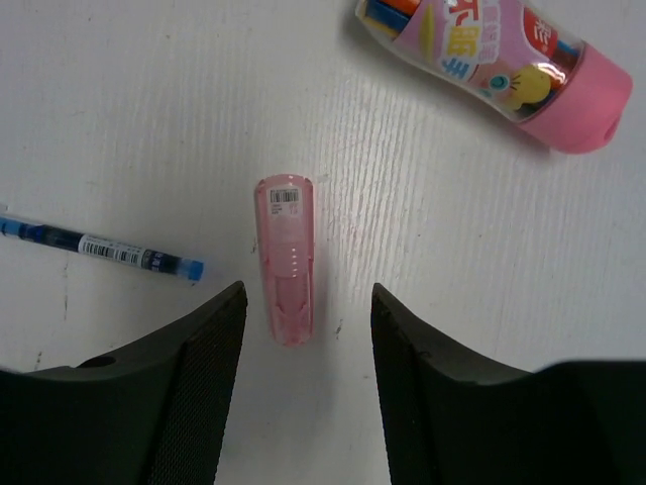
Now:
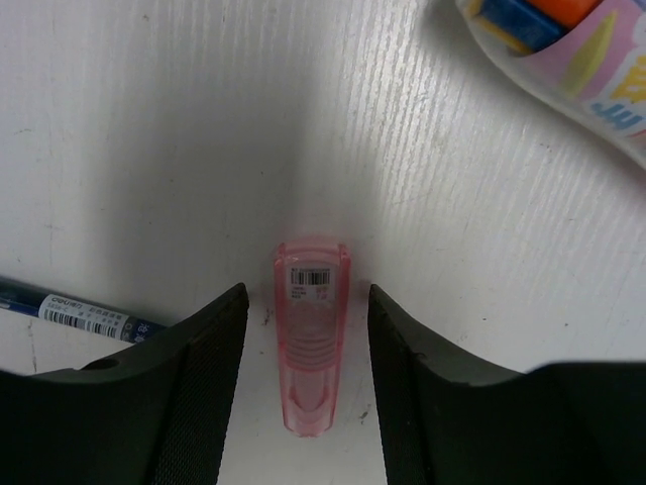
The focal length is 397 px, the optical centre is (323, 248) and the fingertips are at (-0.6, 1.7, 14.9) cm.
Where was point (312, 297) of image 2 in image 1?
[287, 212]
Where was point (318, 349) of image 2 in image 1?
[294, 255]
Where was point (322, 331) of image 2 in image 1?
[296, 241]
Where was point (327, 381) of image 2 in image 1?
[304, 285]
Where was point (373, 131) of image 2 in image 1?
[320, 101]
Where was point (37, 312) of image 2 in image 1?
[77, 245]
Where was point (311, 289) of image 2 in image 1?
[285, 205]
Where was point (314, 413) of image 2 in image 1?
[296, 317]
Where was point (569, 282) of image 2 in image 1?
[475, 201]
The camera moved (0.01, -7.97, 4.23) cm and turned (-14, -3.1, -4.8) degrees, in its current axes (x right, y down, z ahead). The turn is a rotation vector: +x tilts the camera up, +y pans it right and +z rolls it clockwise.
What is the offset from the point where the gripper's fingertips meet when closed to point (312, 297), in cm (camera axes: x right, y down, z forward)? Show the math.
Same point in image 1: (287, 212)
Lens distortion: small
With the camera's turn undone = (287, 212) rotated by (14, 3.1, 4.8) degrees = (315, 108)
Disparity in y = 108 - 297 = -189 px
Pixels from centre = 108 - 248 = -140 px
Depth = (focal length × move down - pixels from centre × move ahead) / disparity = (397 × (-7.97) - (-140) × 4.23) / (-189) = (-3164.09 - (-592.2)) / (-189) = -2571.89 / (-189) = 13.6 cm
Right of the camera = (x - centre x) × depth / focal length = (312 - 323) × 13.6 / 397 = -0.4 cm
Down from the camera = (y - centre y) × depth / focal length = (297 - 248) × 13.6 / 397 = 1.7 cm
From the fingertips = (right, down, depth) - fingertips = (-0.4, 1.7, 13.6) - (-0.6, 1.7, 14.9) = (0.2, 0.0, -1.3) cm
If I closed now, would that point be between the fingertips? maybe
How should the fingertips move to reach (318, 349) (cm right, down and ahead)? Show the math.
Same point in image 1: (294, 255)
Lens distortion: small
With the camera's turn undone = (294, 255) rotated by (14, 3.1, 4.8) degrees = (319, 155)
Disparity in y = 155 - 349 = -194 px
Pixels from centre = 155 - 248 = -93 px
Depth = (focal length × move down - pixels from centre × move ahead) / disparity = (397 × (-7.97) - (-93) × 4.23) / (-194) = (-3164.09 - (-393.39)) / (-194) = -2770.7 / (-194) = 14.3 cm
Right of the camera = (x - centre x) × depth / focal length = (318 - 323) × 14.3 / 397 = -0.2 cm
Down from the camera = (y - centre y) × depth / focal length = (349 - 248) × 14.3 / 397 = 3.6 cm
From the fingertips = (right, down, depth) - fingertips = (-0.2, 3.6, 14.3) - (-0.6, 1.7, 14.9) = (0.4, 1.9, -0.6) cm
If I closed now, would that point be between the fingertips? yes
